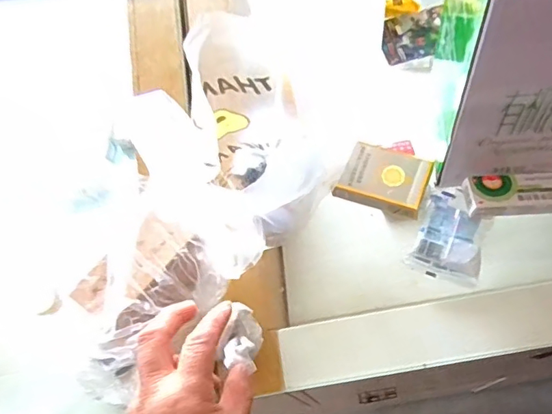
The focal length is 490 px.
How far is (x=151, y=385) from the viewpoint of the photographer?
316mm

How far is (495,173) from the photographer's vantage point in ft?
1.491

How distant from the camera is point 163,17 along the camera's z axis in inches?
25.55

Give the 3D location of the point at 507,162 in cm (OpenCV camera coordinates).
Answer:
(22.2, -4.2, 45.5)

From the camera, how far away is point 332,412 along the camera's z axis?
1.210 m

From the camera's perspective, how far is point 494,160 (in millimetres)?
456

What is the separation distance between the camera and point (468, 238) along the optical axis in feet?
1.441

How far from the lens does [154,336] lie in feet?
1.096

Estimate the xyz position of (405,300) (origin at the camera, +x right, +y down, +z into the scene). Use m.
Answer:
(0.152, 0.108, 0.543)

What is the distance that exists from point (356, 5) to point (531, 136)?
0.452 meters

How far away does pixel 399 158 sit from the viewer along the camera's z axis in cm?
47.9

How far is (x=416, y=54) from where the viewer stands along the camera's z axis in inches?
21.96

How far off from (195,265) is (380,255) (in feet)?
0.797

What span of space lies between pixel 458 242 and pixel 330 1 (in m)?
0.503

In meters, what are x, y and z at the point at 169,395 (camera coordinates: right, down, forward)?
(-0.064, 0.118, 0.302)
